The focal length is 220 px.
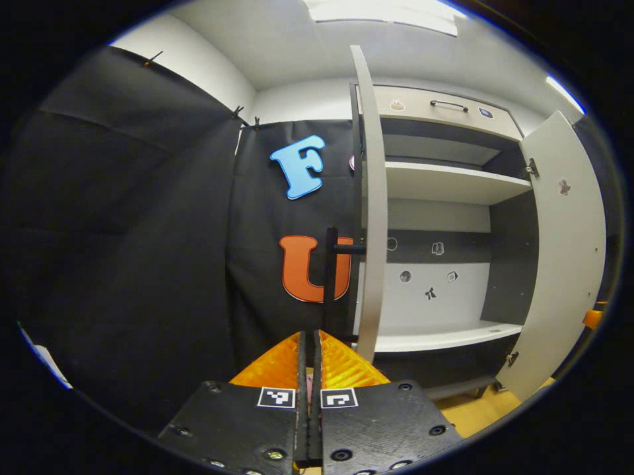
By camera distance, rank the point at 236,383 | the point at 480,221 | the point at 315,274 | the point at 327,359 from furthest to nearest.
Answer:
the point at 315,274, the point at 480,221, the point at 327,359, the point at 236,383

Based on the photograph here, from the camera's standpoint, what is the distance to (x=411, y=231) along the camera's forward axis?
1.974 feet

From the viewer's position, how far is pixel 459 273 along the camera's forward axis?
572 millimetres

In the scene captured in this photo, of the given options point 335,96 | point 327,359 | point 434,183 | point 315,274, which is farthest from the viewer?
point 335,96

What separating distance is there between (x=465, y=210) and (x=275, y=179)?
75.1cm

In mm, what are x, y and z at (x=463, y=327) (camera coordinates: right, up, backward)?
(518, -359, -549)

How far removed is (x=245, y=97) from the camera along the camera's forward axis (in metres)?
1.282

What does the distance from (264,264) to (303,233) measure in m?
0.205

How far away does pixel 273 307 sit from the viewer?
0.785 metres

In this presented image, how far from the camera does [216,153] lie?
67.9 cm

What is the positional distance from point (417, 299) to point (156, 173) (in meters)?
0.904

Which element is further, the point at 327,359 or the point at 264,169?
the point at 264,169

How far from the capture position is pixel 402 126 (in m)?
0.406

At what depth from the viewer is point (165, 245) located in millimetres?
498

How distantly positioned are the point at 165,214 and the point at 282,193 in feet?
1.564

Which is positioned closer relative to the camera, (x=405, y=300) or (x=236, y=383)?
(x=236, y=383)

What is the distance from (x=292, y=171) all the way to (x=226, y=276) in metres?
0.562

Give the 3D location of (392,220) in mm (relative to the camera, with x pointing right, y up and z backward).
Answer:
(230, 58, -612)

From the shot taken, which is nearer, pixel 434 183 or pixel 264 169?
pixel 434 183

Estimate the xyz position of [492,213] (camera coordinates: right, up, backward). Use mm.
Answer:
(606, 97, -540)

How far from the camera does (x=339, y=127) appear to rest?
84.8 cm

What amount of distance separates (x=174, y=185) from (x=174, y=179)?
0.063ft

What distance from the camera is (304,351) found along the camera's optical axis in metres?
0.100
